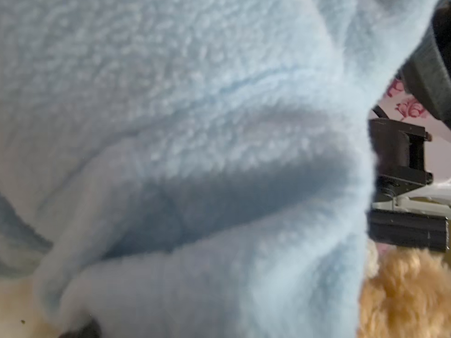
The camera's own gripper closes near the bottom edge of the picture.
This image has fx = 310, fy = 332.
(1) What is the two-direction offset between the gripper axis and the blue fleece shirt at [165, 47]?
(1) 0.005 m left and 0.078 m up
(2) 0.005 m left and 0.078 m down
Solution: (1)
